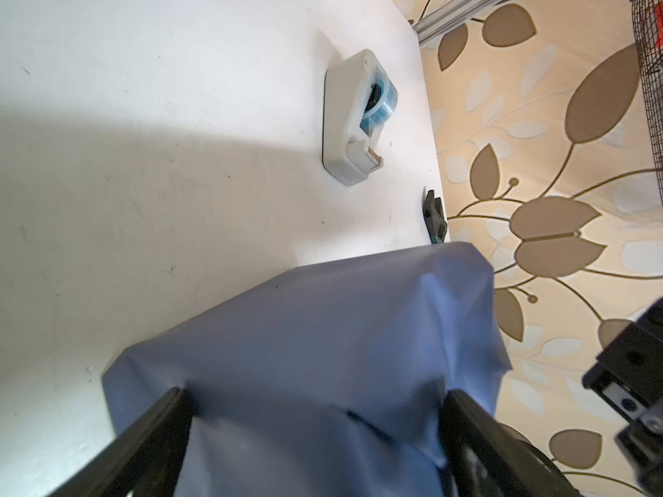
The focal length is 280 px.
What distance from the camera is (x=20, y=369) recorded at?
3.99 inches

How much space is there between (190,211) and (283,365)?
11.7 centimetres

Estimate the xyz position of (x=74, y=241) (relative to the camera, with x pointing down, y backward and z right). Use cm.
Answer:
(-0.3, -11.7, -11.5)

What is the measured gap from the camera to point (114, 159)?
13.2 cm

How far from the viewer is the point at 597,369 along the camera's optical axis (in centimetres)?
16.7

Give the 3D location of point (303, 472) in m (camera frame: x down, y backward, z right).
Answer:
(0.055, -0.073, -0.008)

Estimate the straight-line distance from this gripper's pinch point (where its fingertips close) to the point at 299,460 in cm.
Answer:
2.1

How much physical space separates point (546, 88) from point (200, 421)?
0.739 metres

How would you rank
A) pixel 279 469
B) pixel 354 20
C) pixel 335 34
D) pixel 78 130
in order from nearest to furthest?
pixel 279 469 < pixel 78 130 < pixel 335 34 < pixel 354 20

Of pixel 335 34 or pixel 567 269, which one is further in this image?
pixel 567 269

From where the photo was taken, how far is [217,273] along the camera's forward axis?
170 mm

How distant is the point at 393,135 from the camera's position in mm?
432

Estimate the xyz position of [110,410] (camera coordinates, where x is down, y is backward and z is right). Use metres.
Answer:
(0.068, -0.120, -0.100)

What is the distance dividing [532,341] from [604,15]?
1.896ft

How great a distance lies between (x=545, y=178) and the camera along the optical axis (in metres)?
0.574

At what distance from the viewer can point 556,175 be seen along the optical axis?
56.3cm

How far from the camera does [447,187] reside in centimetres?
67.6

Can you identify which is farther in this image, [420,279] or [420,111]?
[420,111]

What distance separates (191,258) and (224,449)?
102 mm

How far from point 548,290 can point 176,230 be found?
0.698 meters

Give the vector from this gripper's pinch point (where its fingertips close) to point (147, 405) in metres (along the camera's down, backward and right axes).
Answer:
(0.010, -0.017, -0.071)

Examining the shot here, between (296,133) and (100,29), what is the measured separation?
140 mm

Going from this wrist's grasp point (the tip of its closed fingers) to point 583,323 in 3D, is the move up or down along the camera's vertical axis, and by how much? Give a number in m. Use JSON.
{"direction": "down", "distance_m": 0.087}

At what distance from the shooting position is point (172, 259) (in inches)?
5.88

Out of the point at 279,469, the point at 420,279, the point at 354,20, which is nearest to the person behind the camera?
the point at 279,469

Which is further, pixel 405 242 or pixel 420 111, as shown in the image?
pixel 420 111

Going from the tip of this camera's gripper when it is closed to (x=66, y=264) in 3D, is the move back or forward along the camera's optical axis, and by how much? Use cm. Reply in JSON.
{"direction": "forward", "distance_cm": 2.0}
